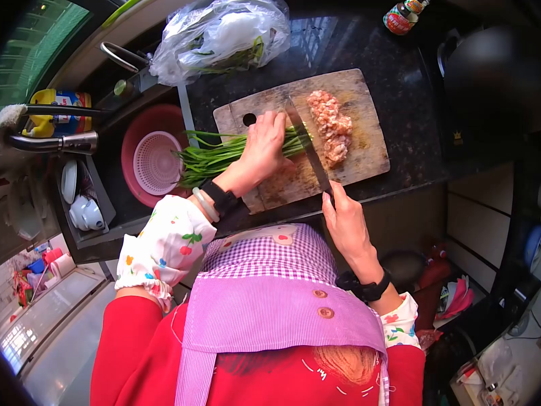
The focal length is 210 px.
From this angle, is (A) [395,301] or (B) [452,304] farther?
(B) [452,304]

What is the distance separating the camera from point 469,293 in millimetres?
670

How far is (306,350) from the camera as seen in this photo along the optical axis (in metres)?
0.157

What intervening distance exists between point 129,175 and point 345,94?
69.0 centimetres

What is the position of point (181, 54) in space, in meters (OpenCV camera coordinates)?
(-0.196, -0.314, 0.329)

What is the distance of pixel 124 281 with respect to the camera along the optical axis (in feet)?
0.660

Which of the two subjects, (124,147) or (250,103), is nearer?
(250,103)

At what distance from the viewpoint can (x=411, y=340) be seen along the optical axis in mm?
229

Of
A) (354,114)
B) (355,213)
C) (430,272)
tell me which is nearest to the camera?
(355,213)

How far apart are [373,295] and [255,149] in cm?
31.5

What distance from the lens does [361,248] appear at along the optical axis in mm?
296

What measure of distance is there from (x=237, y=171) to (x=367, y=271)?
10.12 inches

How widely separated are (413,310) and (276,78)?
1.804 ft

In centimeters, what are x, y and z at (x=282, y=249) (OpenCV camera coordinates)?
(2.1, 8.2, 36.2)

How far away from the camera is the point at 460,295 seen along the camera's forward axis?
0.692 m

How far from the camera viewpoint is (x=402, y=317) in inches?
10.27

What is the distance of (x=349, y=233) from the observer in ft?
0.979

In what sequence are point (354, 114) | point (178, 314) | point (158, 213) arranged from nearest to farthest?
point (178, 314)
point (158, 213)
point (354, 114)

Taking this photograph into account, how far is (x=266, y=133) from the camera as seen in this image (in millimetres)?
341

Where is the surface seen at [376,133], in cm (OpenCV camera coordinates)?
(23.1, -15.4, 39.6)

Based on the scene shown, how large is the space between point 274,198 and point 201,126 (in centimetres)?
23.7

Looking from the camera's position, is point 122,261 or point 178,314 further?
point 122,261

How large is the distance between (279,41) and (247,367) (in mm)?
482
